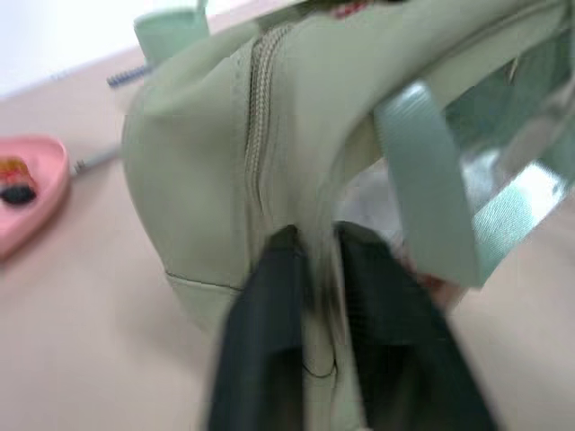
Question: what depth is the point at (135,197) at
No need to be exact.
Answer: Close to 13 cm.

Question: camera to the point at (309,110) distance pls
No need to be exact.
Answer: Roughly 9 cm from the viewpoint.

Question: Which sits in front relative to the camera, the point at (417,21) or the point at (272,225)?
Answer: The nearer one is the point at (417,21).

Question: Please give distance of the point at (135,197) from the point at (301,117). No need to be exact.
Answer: Roughly 7 cm in a straight line.

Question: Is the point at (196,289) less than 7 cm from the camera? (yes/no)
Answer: No.

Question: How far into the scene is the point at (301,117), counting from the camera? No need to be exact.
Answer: I'd estimate 9 cm.

